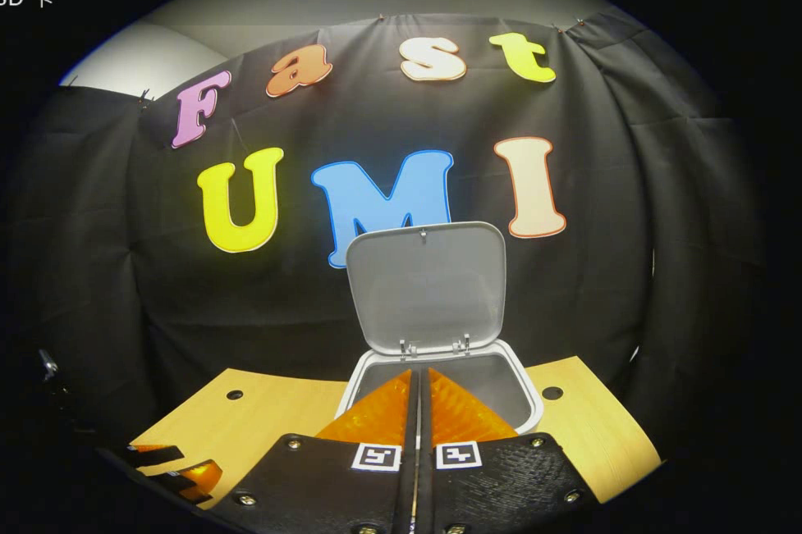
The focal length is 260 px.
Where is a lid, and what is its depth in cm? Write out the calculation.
Position in the image: (428, 270)
Endpoints: (353, 296), (505, 281)
Span in the image = sqrt((505 - 353)^2 + (296 - 281)^2) = 153 px
Physical span ≈ 19.1 cm
Distance from the camera = focal length * physical span / span in the image = 260 * 19.1 / 153 = 32.5 cm
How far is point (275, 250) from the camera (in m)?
0.585
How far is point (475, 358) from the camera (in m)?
0.323
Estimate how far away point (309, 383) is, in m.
0.585
